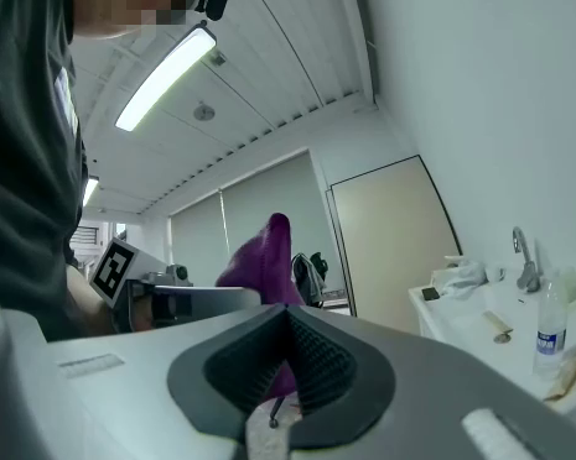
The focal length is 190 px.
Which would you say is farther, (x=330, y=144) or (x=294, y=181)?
(x=294, y=181)

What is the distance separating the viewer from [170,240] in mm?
3849

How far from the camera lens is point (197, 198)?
331.7 cm

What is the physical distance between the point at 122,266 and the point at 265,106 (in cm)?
236.1

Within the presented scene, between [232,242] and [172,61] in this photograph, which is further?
[232,242]

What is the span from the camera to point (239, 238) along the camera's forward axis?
117.05 inches

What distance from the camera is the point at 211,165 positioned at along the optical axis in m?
2.97

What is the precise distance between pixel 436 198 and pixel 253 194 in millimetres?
2422

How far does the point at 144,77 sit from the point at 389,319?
285.9 centimetres

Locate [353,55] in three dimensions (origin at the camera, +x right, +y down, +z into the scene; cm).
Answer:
(66.8, -177.5, 137.9)

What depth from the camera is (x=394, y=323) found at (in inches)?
51.87

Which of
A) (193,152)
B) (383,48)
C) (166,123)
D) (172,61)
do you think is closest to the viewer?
(172,61)

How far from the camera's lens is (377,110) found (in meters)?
1.93

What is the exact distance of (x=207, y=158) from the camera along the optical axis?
2.76 m

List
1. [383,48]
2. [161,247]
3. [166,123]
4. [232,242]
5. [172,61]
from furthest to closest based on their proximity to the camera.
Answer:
[161,247]
[232,242]
[166,123]
[383,48]
[172,61]

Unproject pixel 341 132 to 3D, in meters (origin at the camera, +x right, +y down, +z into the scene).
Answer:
(0.679, -1.233, 2.142)

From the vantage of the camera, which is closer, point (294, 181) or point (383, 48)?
point (383, 48)

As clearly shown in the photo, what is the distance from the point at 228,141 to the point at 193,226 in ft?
6.20

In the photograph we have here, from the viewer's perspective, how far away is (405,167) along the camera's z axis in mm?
1481

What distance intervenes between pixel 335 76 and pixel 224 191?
2.47 meters

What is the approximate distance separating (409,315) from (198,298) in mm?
1659

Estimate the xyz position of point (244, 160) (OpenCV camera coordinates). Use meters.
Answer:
(-0.688, -1.093, 2.779)

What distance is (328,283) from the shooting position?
2.33 m
